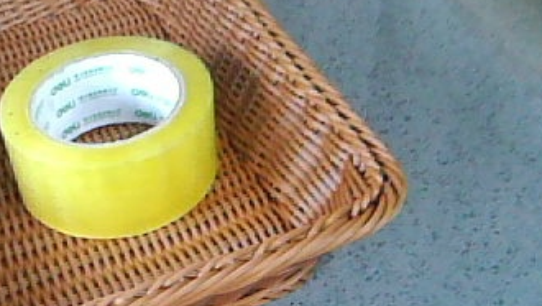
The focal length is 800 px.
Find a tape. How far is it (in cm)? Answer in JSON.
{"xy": [128, 186], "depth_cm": 37.8}
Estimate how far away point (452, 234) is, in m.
0.406
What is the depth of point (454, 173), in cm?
43.7
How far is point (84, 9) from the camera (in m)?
0.554
